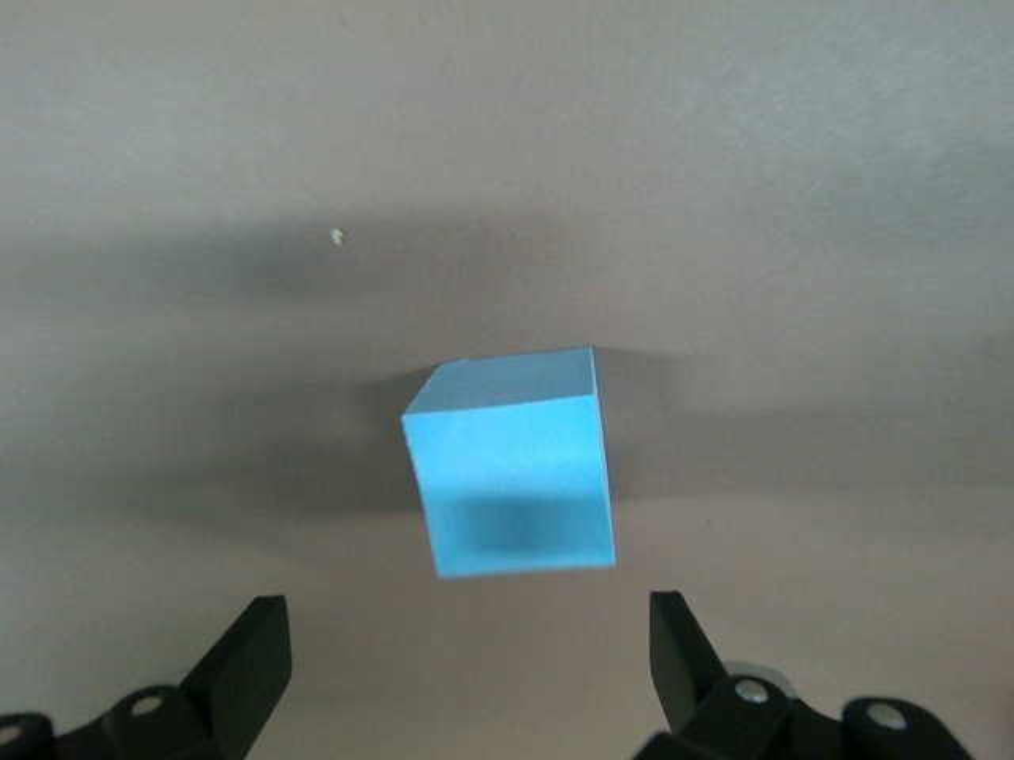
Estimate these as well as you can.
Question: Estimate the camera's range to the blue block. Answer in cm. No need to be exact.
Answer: By my estimate, the blue block is 18 cm from the camera.

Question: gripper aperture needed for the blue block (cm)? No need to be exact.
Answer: To grasp the blue block, the gripper must open about 6 cm.

